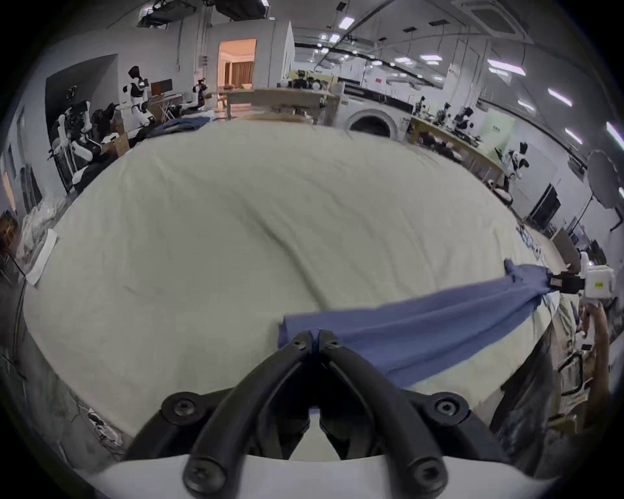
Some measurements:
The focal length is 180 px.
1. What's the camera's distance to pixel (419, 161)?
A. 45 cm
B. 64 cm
B
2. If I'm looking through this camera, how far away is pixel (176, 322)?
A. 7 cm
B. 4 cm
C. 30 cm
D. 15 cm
D
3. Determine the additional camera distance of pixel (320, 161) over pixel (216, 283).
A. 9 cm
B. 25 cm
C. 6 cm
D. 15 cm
B
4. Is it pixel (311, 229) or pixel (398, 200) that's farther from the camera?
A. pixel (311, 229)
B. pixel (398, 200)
B
